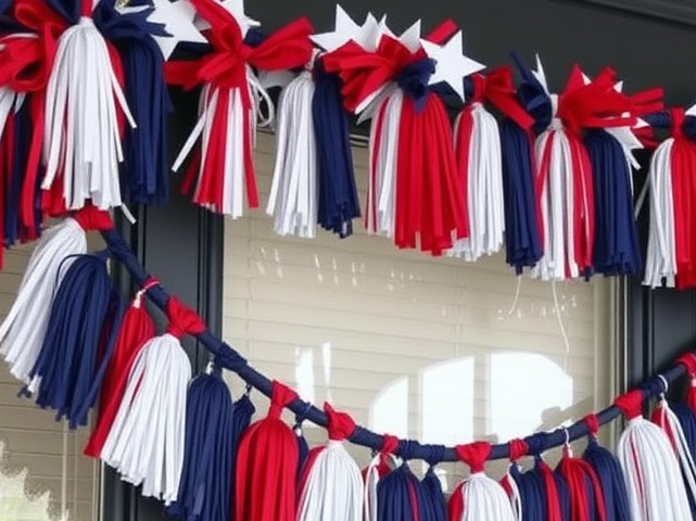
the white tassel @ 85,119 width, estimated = 0.08 m
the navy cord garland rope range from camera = 2.12 m
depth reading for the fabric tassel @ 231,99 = 1.99 m
